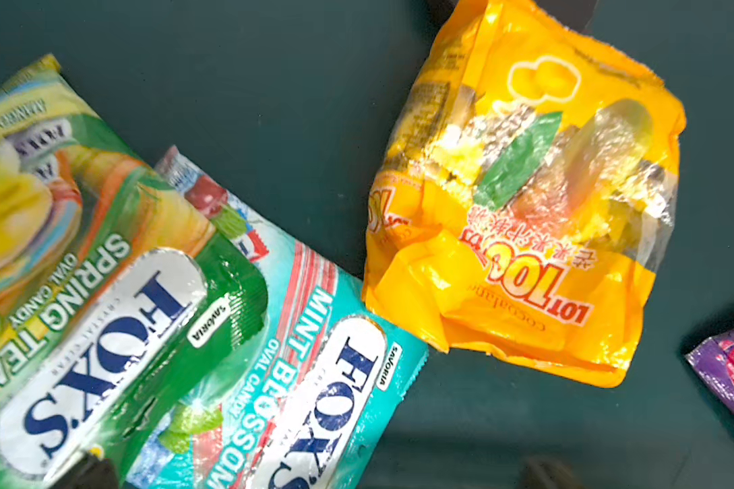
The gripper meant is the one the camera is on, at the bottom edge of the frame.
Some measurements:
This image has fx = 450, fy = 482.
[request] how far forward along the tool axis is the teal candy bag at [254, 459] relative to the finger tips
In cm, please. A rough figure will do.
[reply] Around 8 cm
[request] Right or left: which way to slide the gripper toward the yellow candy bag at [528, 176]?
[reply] Right
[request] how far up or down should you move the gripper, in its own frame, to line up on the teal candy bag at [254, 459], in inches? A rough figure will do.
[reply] 4 in down
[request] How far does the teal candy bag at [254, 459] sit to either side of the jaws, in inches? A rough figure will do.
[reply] 1 in left
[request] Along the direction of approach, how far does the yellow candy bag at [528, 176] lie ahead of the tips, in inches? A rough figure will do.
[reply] Around 6 in
